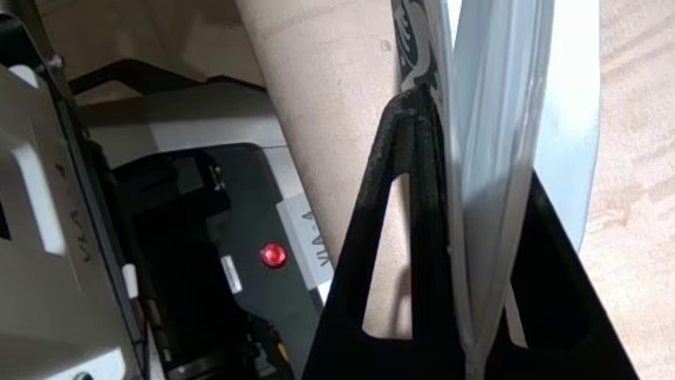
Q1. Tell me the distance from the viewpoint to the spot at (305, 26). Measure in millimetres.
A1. About 338 mm

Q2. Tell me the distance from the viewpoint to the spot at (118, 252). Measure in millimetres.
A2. About 472 mm

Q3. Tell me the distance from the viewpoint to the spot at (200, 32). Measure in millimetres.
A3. About 1194 mm

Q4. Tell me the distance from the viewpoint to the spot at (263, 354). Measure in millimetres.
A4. About 891 mm

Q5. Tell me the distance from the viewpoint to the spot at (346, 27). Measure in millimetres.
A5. About 333 mm

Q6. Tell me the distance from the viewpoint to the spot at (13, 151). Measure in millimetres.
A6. About 402 mm

